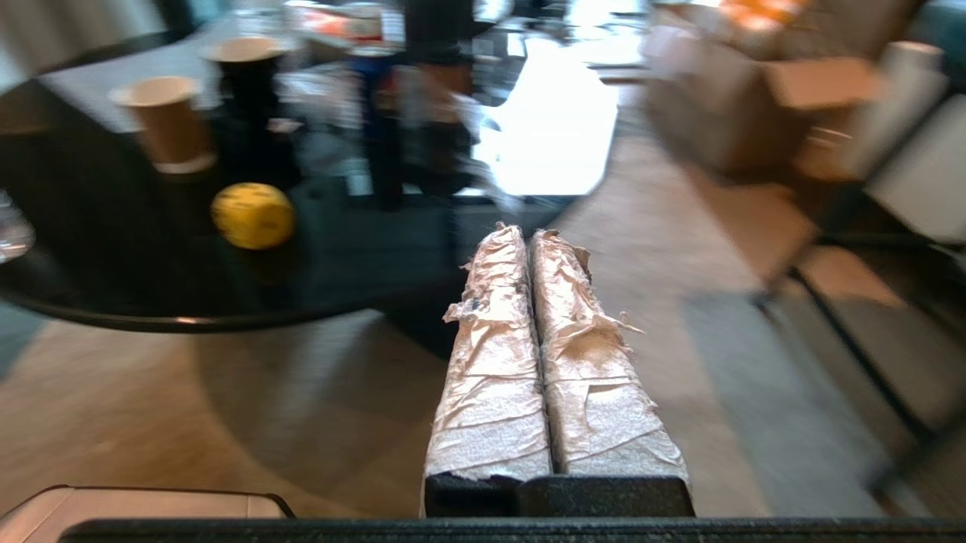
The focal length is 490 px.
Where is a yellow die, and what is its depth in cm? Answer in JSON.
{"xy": [253, 213], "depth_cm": 47.0}
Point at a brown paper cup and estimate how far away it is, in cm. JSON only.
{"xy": [155, 99], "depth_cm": 54.0}
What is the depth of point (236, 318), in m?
0.43
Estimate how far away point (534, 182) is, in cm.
60.3
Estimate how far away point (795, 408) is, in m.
0.88
